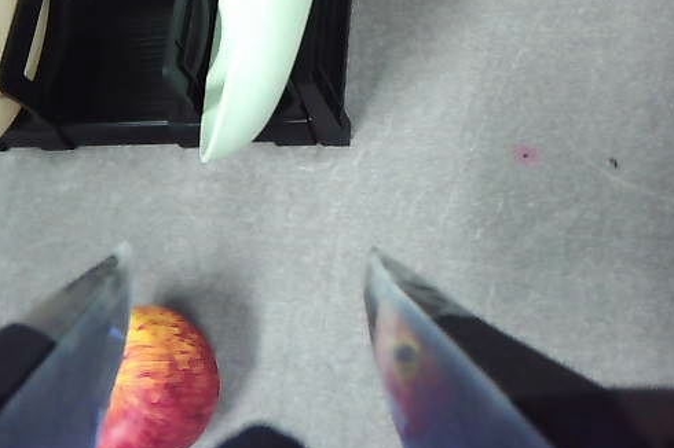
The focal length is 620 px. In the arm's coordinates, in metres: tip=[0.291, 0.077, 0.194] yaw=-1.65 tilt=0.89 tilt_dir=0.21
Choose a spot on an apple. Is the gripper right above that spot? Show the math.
Apple: at (164, 396)
Spot straight below the gripper: (373, 372)
Error right in the picture ≈ -0.080 m
Error up in the picture ≈ -0.013 m
Picture right, in the arm's axes = (cos(yaw), sin(yaw)) = (cos(-1.65), sin(-1.65)) = (-0.079, -0.997)
Picture up, in the arm's axes = (-sin(yaw), cos(yaw)) = (0.997, -0.079)
Move = error right · picture right + error up · picture up = -0.080 · (-0.079, -0.997) + (-0.013) · (0.997, -0.079) = (-0.007, 0.081) m
Goal = tip + move = (0.291, 0.077) + (-0.007, 0.081) = (0.284, 0.158) m
Distance to move = √((-0.007)² + 0.081²) = 0.081 m
Lined up (within 0.02 m)? 0.081 ≥ 0.02, so no
